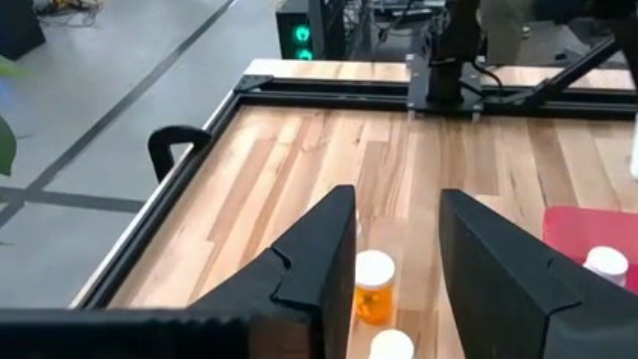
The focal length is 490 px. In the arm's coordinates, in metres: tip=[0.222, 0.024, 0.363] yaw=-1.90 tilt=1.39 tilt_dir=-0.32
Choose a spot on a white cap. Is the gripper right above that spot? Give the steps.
White cap: pixel (391, 350)
Where the gripper would land: below the image
Error right in the image ≈ 0.000 m
Error up in the image ≈ 0.176 m
Image right, in the arm's axes = (cos(yaw), sin(yaw)) = (cos(-1.90), sin(-1.90)) = (-0.323, -0.946)
Image up, in the arm's axes = (-sin(yaw), cos(yaw)) = (0.946, -0.323)
Move = error right × image right + error up × image up = 0.000 × (-0.323, -0.946) + 0.176 × (0.946, -0.323) = (0.166, -0.057) m
Goal = tip + move = (0.222, 0.024) + (0.166, -0.057) = (0.388, -0.033) m
Length of the move = √(0.166² + (-0.057)²) = 0.176 m
Lined up (within 0.02 m)? 0.176 ≥ 0.02, so no
